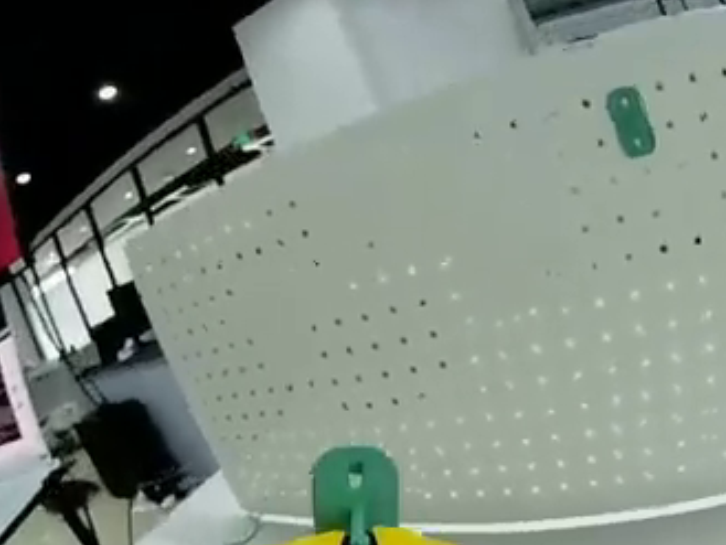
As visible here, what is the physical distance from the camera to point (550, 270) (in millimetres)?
300

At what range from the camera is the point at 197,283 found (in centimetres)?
44.3

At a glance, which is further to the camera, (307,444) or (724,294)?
(307,444)

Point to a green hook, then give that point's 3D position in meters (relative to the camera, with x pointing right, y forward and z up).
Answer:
[356, 493], at (-0.002, 0.121, -0.062)

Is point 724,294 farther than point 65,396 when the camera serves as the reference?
No

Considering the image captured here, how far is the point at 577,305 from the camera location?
0.298 meters

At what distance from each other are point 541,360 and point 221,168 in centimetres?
392.6

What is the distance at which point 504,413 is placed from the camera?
1.122 ft

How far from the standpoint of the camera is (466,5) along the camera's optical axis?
2.361m

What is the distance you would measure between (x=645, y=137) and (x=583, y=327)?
0.450ft

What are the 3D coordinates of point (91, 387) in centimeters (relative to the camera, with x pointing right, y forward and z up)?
(-173.9, 255.6, -70.1)

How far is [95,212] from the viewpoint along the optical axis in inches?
185.43

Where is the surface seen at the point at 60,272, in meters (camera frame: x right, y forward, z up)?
(-3.727, 4.903, 0.077)

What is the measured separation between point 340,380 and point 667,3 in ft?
9.259

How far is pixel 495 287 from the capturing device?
12.60 inches

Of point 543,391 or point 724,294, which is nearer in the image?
point 724,294

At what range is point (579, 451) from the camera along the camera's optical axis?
0.323 m

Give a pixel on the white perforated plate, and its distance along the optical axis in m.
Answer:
(528,321), 0.316 m

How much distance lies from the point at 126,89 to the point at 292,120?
1.865m
